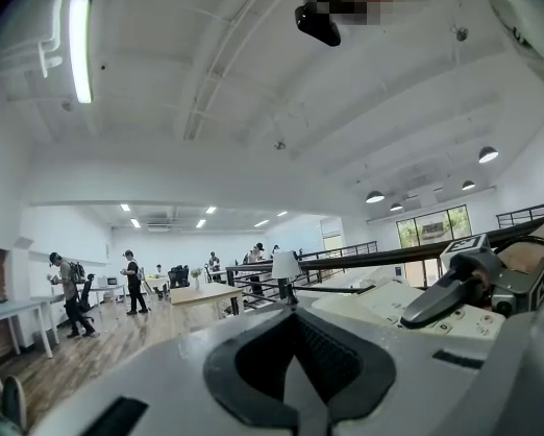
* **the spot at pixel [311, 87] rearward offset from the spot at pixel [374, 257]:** 1.48 meters
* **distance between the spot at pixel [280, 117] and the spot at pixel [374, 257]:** 3.05 meters
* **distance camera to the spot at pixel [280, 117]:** 2.85 meters
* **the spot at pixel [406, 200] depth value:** 5.11 meters
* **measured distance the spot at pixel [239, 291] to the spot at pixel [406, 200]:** 6.98 meters
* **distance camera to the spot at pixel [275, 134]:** 3.31 meters
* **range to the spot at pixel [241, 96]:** 2.29 meters
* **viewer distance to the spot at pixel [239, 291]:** 1.72 meters
